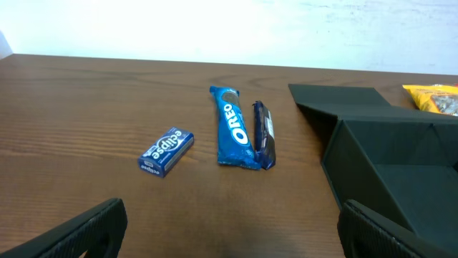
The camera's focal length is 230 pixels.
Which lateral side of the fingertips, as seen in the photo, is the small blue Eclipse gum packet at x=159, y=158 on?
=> left
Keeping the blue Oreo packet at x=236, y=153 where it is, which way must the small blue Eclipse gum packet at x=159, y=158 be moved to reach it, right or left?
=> right
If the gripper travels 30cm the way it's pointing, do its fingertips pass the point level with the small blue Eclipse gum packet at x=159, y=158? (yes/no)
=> yes
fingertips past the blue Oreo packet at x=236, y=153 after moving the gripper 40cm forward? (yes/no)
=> yes
